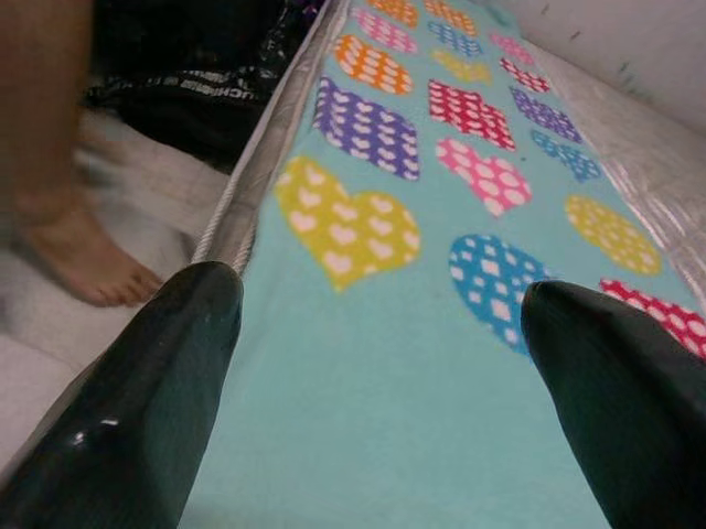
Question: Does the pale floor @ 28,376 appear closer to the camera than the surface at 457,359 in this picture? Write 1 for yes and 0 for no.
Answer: 0

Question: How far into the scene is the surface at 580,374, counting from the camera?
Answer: ~7.9 centimeters

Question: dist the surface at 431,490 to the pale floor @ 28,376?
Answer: ~58.9 centimeters

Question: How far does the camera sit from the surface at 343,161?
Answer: ~39.5 centimeters

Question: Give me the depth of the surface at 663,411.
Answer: ~5.9 centimeters

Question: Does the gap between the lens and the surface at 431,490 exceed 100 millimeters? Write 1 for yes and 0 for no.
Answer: 1

